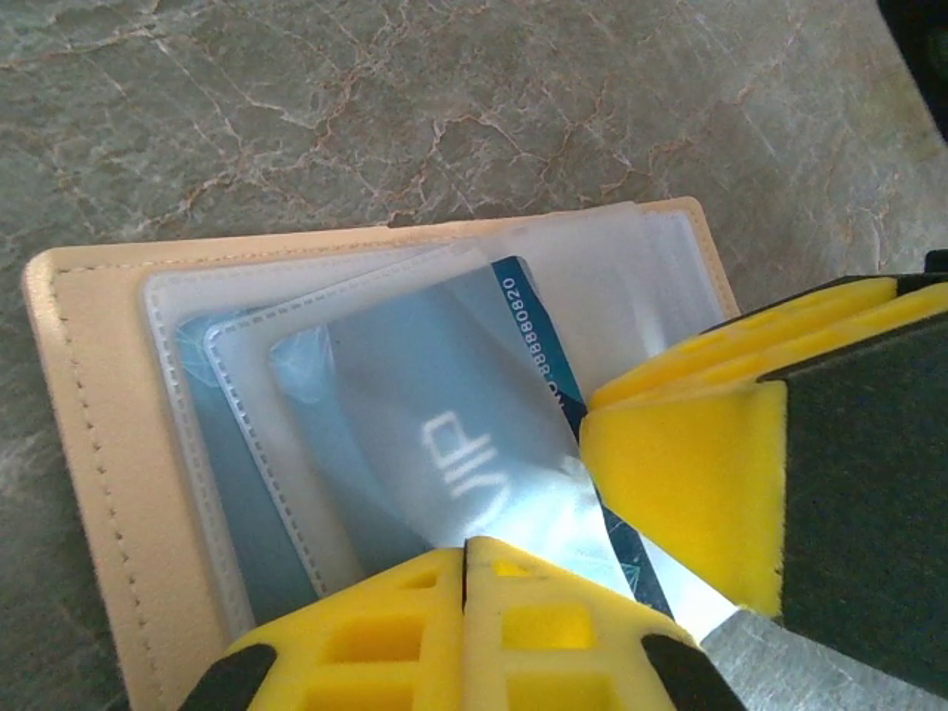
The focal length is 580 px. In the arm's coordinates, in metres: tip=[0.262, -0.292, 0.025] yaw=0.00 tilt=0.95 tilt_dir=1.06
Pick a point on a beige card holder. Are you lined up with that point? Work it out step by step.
Beige card holder: pixel (83, 289)
Spot straight below the gripper: (431, 571)
Error right in the picture ≈ -0.061 m
Error up in the picture ≈ 0.041 m
Picture right, in the arm's axes = (cos(yaw), sin(yaw)) = (cos(0.00), sin(0.00)) = (1.000, 0.000)
Picture up, in the arm's axes = (-sin(yaw), cos(yaw)) = (0.000, 1.000)
Move = error right × picture right + error up × picture up = -0.061 × (1.000, 0.000) + 0.041 × (0.000, 1.000) = (-0.061, 0.041) m
New position = tip + move = (0.262, -0.292) + (-0.061, 0.041) = (0.201, -0.251) m
Distance to move = √((-0.061)² + 0.041²) = 0.073 m
Lined up (within 0.02 m)? 0.073 ≥ 0.02, so no
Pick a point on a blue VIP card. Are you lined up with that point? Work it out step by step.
Blue VIP card: pixel (277, 584)
Spot straight below the gripper: (431, 571)
Error right in the picture ≈ -0.028 m
Error up in the picture ≈ -0.001 m
Picture right, in the arm's axes = (cos(yaw), sin(yaw)) = (cos(0.00), sin(0.00)) = (1.000, 0.000)
Picture up, in the arm's axes = (-sin(yaw), cos(yaw)) = (0.000, 1.000)
Move = error right × picture right + error up × picture up = -0.028 × (1.000, 0.000) + (-0.001) × (0.000, 1.000) = (-0.028, -0.001) m
New position = tip + move = (0.262, -0.292) + (-0.028, -0.001) = (0.234, -0.293) m
Distance to move = √((-0.028)² + (-0.001)²) = 0.028 m
Lined up (within 0.02 m)? 0.028 ≥ 0.02, so no
